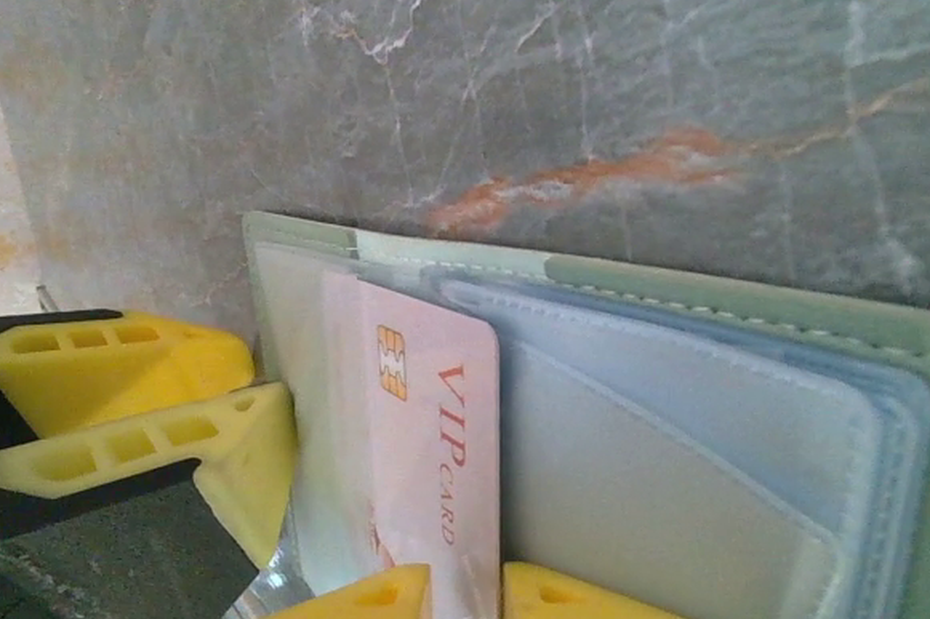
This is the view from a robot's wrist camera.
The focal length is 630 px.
sideways and up-down end effector shift to the pale pink VIP card: 6 millimetres left / 29 millimetres up
depth at the pale pink VIP card: 101 millimetres
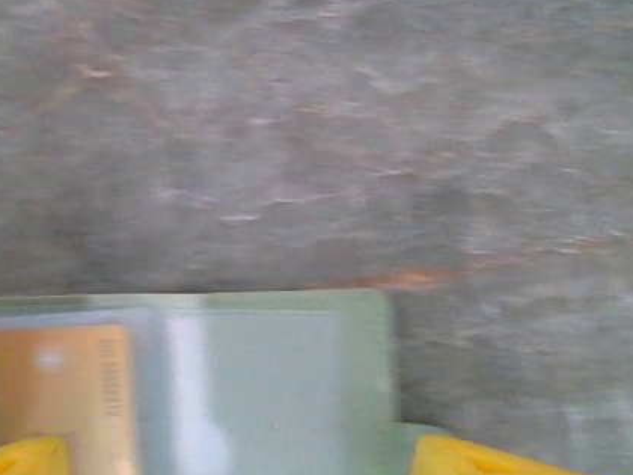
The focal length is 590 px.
depth at the gold-orange credit card: 194 millimetres
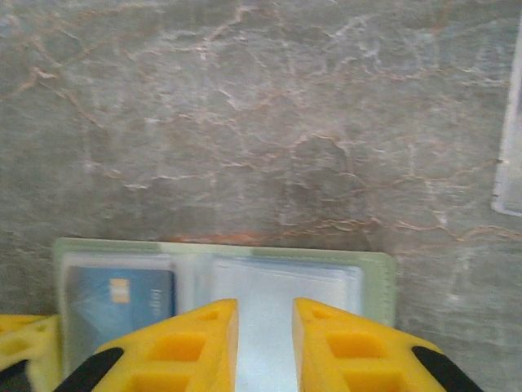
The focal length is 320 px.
depth at the blue credit card: 145 millimetres
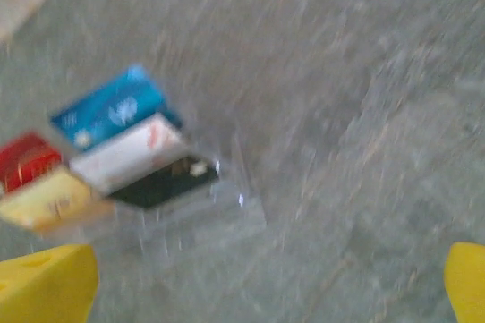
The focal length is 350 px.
depth at the black card seen at x=190, y=172: 256 millimetres
